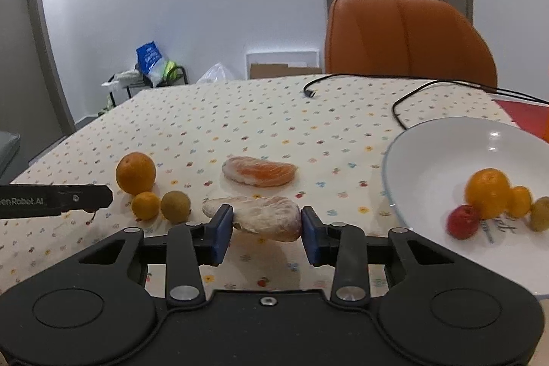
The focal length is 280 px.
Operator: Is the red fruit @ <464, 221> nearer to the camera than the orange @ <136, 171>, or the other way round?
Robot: the red fruit
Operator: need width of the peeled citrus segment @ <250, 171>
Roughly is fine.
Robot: 1 in
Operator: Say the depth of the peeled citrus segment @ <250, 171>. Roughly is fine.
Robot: 10 in
